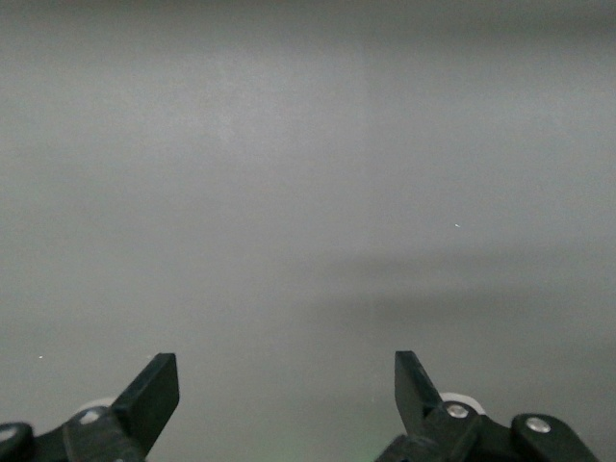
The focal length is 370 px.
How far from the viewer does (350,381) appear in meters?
0.629

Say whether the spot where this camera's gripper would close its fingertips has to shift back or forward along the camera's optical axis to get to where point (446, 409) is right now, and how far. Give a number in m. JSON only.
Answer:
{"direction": "back", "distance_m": 0.057}

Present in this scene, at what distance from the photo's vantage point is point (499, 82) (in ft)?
1.774

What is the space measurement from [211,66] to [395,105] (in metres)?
0.276

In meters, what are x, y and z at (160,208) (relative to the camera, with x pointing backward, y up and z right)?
(-0.582, 0.042, -0.236)

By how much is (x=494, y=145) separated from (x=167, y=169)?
49.6 centimetres

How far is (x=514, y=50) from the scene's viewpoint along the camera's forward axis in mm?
533

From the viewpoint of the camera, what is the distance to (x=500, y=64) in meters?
0.536

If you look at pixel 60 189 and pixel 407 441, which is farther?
pixel 60 189

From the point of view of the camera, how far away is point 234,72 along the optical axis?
54.5 cm

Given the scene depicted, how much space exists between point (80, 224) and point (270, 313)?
0.335m

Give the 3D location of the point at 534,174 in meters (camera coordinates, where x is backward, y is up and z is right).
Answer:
(-0.563, 0.092, 0.340)

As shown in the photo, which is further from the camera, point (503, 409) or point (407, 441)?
point (503, 409)

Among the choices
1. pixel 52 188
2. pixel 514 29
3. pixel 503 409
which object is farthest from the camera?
pixel 503 409

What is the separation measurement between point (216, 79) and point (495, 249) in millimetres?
500

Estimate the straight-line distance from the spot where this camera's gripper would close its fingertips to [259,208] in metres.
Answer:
0.434

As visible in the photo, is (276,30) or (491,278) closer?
(276,30)

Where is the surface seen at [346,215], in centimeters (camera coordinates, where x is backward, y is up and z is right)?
(-57.9, 3.1, 5.6)

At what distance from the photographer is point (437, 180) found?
1.862 ft

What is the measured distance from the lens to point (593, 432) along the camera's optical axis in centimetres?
63.8

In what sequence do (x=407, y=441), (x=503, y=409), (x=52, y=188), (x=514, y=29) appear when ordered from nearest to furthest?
(x=407, y=441), (x=514, y=29), (x=52, y=188), (x=503, y=409)

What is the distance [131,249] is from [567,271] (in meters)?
0.698

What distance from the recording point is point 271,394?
2.085 feet

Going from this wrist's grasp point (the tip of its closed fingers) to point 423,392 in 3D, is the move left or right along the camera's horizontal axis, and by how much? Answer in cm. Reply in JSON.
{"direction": "right", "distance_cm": 4.6}

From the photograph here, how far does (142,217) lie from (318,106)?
321mm

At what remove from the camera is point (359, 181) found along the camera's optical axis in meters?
0.570

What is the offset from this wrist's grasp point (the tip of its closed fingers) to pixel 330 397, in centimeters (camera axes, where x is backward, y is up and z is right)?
(-47.1, -21.6, 4.4)
